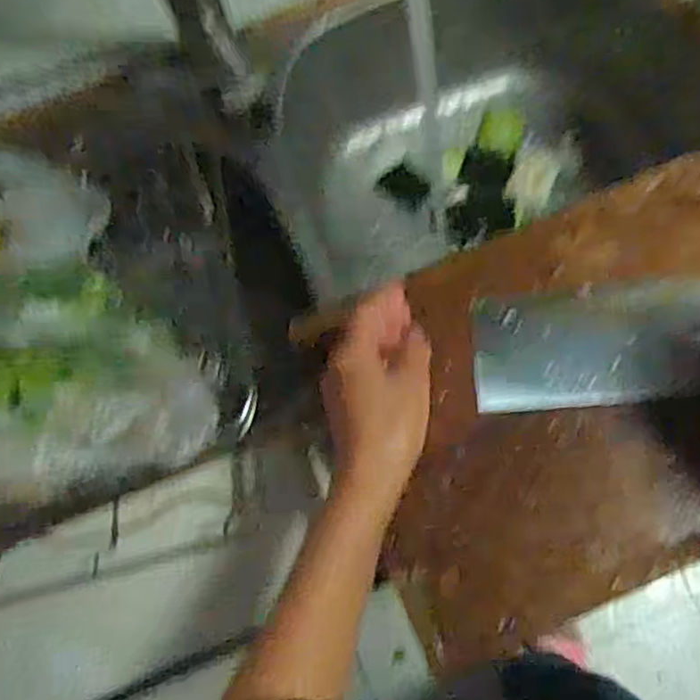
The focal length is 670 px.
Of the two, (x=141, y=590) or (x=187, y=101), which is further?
(x=187, y=101)

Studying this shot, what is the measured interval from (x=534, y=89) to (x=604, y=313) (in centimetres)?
37.4

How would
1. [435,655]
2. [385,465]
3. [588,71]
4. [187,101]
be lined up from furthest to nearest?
[588,71]
[187,101]
[435,655]
[385,465]

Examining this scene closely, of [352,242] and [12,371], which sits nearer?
[12,371]

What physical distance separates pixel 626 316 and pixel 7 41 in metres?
0.588

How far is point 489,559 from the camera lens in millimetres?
428

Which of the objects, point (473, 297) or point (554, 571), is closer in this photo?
point (554, 571)

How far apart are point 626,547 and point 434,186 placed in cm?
46.8

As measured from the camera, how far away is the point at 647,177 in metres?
0.530

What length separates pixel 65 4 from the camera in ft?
2.217

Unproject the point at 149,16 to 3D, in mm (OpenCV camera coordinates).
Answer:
(-191, -322, 713)

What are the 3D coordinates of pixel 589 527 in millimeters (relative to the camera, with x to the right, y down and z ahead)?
(165, 122, 433)

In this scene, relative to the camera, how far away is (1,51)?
2.162 feet

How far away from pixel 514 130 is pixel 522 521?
50.3cm

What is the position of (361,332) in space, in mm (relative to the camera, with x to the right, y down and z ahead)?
(8, -9, 381)

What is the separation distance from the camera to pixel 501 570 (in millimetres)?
425

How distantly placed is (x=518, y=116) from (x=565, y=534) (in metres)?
0.519

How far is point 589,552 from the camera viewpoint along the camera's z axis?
1.401 feet

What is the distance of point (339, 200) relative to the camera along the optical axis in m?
0.721

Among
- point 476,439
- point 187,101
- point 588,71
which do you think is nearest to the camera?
point 476,439

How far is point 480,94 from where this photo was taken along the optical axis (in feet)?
2.602

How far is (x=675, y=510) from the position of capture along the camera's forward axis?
1.415 feet

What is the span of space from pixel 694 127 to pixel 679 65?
0.195 ft
